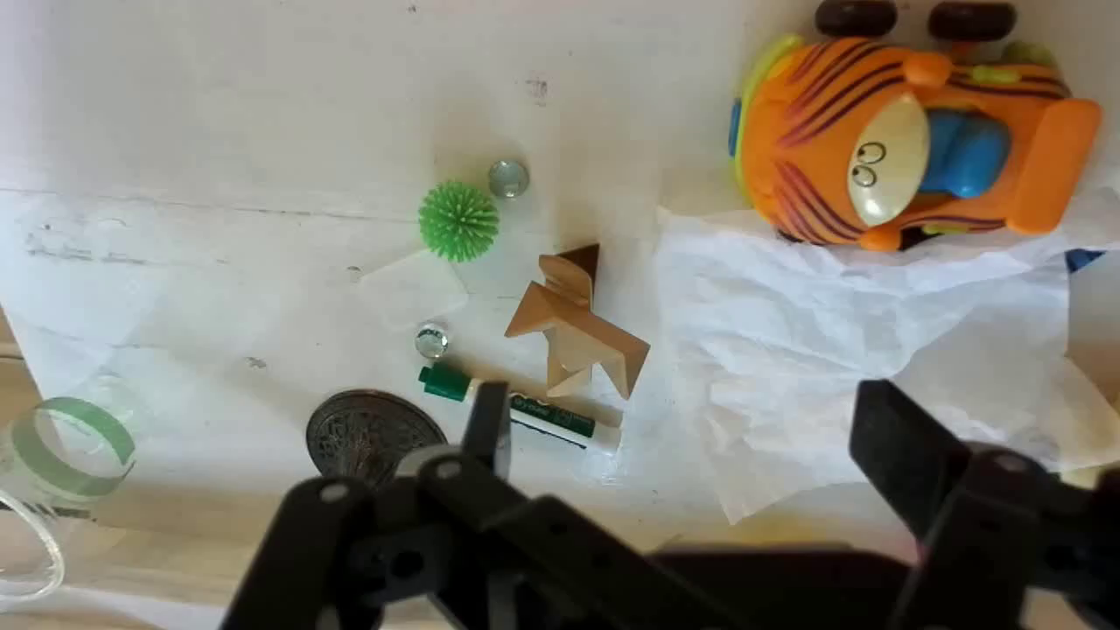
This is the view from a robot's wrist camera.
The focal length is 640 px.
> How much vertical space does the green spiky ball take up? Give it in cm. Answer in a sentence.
As it sits, the green spiky ball is 3 centimeters tall.
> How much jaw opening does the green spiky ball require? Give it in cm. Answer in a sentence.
Side to side, the width of the green spiky ball is about 4 centimeters.
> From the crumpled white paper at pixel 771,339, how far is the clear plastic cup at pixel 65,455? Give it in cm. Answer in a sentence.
The distance separating the crumpled white paper at pixel 771,339 and the clear plastic cup at pixel 65,455 is roughly 43 centimeters.
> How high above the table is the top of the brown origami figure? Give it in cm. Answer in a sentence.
The top of the brown origami figure is 6 centimeters above the table.
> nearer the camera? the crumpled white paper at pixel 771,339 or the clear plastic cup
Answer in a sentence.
Of the crumpled white paper at pixel 771,339 and the clear plastic cup, nearest the camera position is the crumpled white paper.
